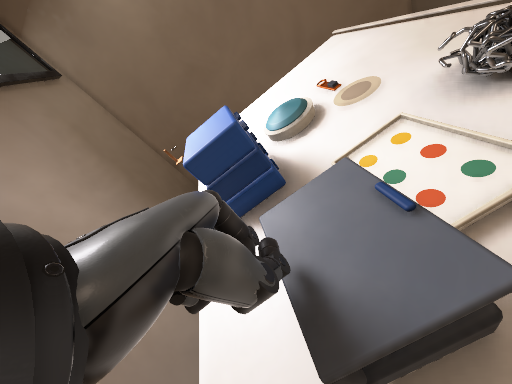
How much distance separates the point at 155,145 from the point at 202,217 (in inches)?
84.56

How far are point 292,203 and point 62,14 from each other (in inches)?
85.26

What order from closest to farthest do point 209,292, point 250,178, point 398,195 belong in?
point 209,292 → point 398,195 → point 250,178

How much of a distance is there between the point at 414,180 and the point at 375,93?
0.917 feet

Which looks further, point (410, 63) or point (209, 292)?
point (410, 63)

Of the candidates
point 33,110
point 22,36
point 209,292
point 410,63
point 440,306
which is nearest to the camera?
point 209,292

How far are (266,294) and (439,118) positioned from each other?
15.51 inches

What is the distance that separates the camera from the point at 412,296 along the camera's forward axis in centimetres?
11.4

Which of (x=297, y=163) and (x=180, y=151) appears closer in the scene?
(x=297, y=163)

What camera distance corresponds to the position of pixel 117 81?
1.622m

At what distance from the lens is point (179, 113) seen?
185.7 cm

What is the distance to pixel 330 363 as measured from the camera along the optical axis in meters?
0.116

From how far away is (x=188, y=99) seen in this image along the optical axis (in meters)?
1.812

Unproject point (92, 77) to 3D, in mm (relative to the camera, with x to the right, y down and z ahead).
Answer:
(-1298, -909, 1572)

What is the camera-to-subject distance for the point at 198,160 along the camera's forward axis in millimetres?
361

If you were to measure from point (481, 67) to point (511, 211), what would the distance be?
0.223m

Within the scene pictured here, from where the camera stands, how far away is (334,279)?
0.468ft

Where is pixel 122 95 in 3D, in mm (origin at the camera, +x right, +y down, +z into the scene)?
(-1133, -819, 1681)

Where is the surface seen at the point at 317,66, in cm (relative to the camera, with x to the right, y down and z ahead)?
(23.5, -47.9, 75.6)

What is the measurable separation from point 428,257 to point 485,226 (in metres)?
0.157

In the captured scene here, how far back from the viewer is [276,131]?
0.543m

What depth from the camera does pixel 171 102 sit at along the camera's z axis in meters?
1.793

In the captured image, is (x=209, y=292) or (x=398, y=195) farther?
(x=398, y=195)
